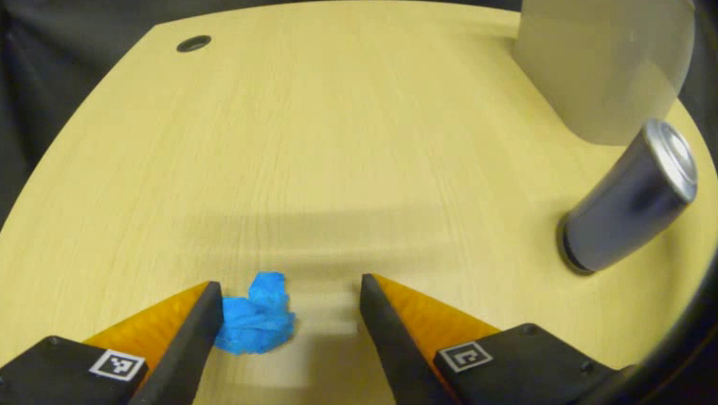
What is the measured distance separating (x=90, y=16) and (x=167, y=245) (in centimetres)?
74.7

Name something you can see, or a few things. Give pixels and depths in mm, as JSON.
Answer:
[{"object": "crumpled paper", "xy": [256, 316], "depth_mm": 154}]

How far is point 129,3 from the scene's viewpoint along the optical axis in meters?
0.385

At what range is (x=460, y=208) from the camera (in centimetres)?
22.3

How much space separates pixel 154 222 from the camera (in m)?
0.196

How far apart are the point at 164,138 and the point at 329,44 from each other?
0.254 meters

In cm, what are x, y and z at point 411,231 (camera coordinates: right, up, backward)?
(3.7, -2.4, -21.1)

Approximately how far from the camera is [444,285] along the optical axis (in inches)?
7.54

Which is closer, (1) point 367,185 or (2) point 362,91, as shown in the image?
(1) point 367,185

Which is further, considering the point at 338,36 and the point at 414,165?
the point at 338,36

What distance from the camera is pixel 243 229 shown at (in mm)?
202

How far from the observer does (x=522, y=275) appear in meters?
0.196

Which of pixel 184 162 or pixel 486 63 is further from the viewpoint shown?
pixel 486 63

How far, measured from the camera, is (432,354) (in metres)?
0.101

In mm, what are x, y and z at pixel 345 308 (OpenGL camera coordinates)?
(-5, -75, -179)

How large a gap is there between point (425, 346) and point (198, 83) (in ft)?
1.188

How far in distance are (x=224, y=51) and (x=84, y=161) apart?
25.5 cm

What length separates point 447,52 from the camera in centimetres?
35.1
